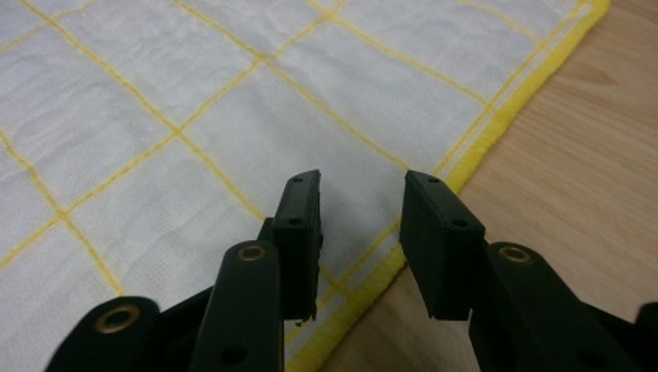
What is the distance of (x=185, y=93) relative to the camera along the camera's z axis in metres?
0.141

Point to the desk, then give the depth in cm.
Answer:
[573, 146], 12.8 cm

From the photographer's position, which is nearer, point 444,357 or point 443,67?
point 444,357

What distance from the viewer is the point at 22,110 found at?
13.8 cm

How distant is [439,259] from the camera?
0.234 ft

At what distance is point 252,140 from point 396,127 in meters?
0.056

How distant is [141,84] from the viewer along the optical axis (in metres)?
0.144

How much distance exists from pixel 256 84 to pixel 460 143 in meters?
0.086

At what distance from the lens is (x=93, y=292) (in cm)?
10.4

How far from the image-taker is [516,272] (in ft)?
0.200

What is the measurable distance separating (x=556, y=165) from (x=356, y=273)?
0.281ft

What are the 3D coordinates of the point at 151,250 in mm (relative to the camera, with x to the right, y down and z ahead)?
(-58, 21, 110)

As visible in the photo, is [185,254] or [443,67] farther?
[443,67]

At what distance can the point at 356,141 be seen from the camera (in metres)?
0.129

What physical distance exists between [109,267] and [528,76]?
0.581 ft

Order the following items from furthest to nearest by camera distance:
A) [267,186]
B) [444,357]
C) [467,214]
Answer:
[267,186]
[444,357]
[467,214]

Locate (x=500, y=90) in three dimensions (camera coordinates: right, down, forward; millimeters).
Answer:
(72, -40, 141)

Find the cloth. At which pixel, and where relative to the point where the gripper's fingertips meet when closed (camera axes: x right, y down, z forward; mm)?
(193, 99), offset (-65, -42, 27)

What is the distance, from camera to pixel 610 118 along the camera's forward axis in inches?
5.28
